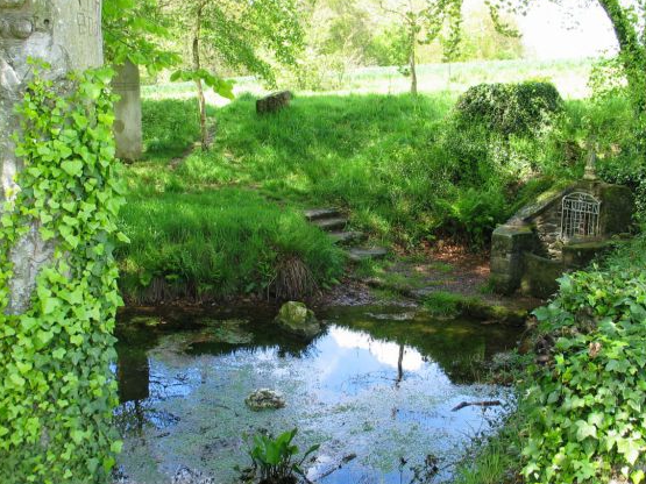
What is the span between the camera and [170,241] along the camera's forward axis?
9343 mm

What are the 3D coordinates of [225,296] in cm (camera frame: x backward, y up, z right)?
(-918, -79, -142)

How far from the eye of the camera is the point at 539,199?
10.3m

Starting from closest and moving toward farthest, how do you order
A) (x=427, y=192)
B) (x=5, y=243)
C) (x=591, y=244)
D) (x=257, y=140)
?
1. (x=5, y=243)
2. (x=591, y=244)
3. (x=427, y=192)
4. (x=257, y=140)

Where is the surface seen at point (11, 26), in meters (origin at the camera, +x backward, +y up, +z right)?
(-3.18, 1.07, -1.55)

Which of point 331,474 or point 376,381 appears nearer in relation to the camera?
point 331,474

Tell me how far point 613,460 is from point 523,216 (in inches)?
278

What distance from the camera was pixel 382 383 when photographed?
21.7 ft

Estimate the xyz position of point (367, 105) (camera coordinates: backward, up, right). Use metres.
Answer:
(-17.80, 3.89, 1.26)

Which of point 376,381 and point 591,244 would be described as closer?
point 376,381

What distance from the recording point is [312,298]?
9.46 m

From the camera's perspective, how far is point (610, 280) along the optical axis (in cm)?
427

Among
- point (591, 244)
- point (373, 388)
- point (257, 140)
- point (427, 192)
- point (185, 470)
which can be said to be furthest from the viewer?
point (257, 140)

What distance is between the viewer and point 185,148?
1585 centimetres

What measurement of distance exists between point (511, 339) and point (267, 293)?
3.54m

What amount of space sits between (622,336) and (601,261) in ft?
17.8

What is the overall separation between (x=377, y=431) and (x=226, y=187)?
897 centimetres

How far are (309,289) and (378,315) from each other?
123 cm

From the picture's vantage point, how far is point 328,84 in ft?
80.6

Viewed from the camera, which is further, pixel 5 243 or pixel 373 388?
pixel 373 388

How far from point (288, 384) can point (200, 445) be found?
4.99 feet

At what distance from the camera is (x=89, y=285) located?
348 centimetres

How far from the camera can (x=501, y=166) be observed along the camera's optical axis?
12894 mm
